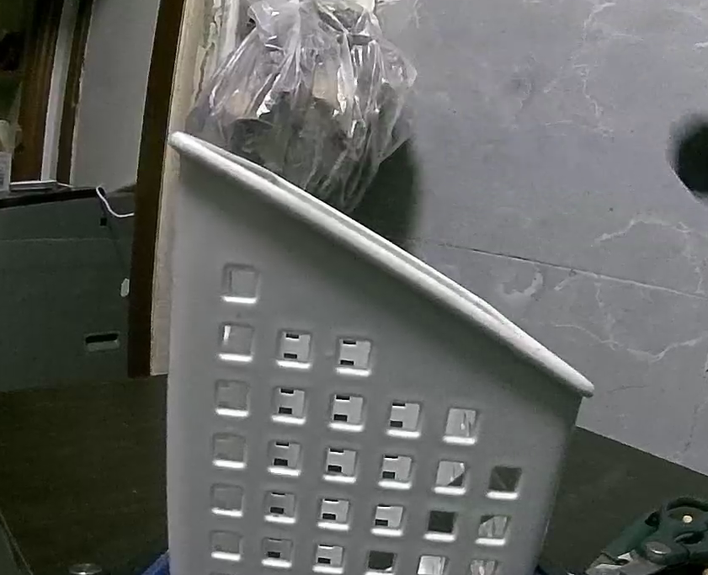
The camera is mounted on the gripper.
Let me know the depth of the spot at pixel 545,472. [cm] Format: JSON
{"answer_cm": 10.2}
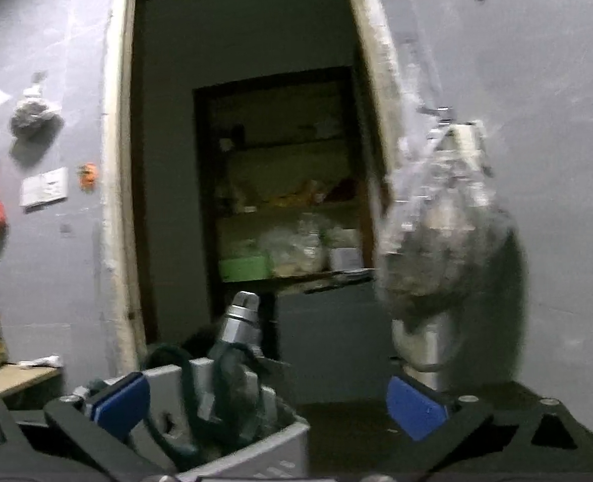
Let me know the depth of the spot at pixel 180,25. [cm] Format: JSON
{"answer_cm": 175.0}
